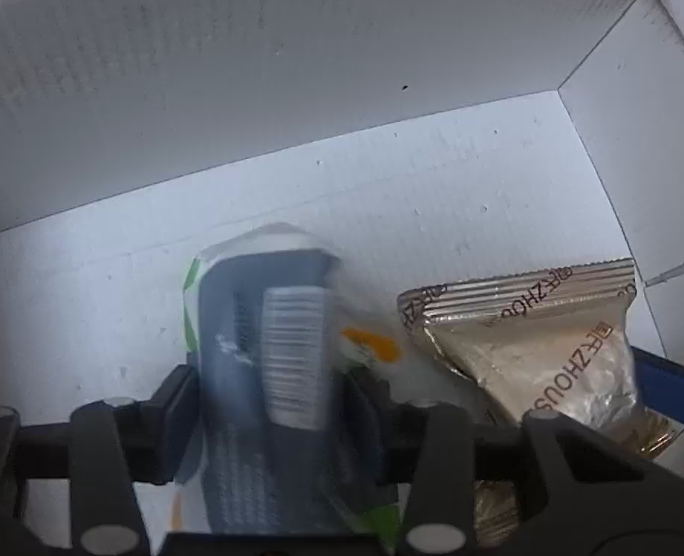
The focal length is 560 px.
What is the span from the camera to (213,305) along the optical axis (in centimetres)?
14.1

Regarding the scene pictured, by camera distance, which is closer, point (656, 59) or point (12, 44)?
point (12, 44)

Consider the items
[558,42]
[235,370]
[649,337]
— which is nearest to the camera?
[235,370]

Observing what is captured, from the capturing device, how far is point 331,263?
0.130 meters

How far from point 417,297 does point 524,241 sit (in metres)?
0.064

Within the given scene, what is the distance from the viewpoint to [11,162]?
0.464 feet

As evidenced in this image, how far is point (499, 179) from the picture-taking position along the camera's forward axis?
0.223 metres

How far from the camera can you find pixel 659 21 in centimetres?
16.9

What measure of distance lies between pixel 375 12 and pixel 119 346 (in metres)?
0.135

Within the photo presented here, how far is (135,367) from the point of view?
0.177 meters

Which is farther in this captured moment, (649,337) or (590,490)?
(649,337)

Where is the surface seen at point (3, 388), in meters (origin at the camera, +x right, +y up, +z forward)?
(-0.117, -0.040, 0.165)

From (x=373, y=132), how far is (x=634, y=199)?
0.119 meters

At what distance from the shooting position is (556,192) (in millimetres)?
228

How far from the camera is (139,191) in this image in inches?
7.50

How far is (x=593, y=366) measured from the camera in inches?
6.53

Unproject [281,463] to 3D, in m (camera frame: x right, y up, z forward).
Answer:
(-0.013, -0.043, 0.122)

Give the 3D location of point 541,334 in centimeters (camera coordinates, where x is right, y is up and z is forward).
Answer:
(6.7, -1.9, 17.6)

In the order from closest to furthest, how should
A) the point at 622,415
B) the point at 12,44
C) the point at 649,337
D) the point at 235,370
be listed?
the point at 12,44
the point at 235,370
the point at 622,415
the point at 649,337

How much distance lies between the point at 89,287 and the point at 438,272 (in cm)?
12.8

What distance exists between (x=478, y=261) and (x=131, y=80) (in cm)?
14.2

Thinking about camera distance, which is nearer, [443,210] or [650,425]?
[650,425]

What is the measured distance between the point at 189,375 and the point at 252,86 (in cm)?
8.7
